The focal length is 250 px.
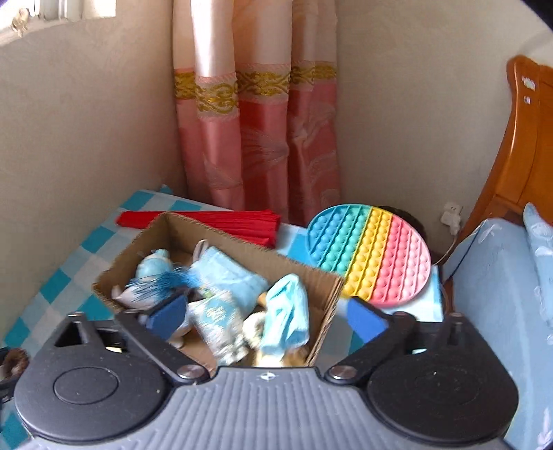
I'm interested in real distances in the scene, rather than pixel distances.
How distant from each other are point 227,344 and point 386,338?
0.183 metres

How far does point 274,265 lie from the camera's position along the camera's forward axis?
0.269 metres

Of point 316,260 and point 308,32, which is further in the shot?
point 308,32

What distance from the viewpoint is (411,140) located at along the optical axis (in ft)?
2.645

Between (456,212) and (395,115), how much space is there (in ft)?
1.600

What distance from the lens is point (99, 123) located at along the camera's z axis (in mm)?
333

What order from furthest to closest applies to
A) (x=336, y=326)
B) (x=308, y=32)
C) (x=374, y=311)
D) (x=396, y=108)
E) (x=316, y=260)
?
(x=396, y=108), (x=308, y=32), (x=316, y=260), (x=336, y=326), (x=374, y=311)

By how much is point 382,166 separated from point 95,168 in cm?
95.2

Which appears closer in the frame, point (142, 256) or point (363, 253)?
point (142, 256)

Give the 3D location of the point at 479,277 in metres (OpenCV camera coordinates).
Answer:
(0.678, 0.128, 0.607)

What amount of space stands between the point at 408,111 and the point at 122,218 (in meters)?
0.936

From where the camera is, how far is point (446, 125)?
0.710 m

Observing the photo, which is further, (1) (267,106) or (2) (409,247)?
(1) (267,106)

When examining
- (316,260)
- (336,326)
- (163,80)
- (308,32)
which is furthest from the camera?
(308,32)

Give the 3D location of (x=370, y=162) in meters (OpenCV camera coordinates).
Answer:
(0.409, -0.295, 0.933)

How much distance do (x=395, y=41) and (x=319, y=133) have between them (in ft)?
1.501

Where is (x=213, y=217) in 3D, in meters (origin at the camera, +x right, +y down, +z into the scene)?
(-0.079, -0.029, 0.377)

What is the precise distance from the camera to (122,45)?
0.295 metres

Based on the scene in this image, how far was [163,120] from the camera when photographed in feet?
1.577

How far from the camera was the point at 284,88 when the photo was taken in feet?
1.406

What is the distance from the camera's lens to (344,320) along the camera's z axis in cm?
28.4

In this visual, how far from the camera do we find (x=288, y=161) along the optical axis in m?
0.651

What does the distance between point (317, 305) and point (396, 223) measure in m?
0.220
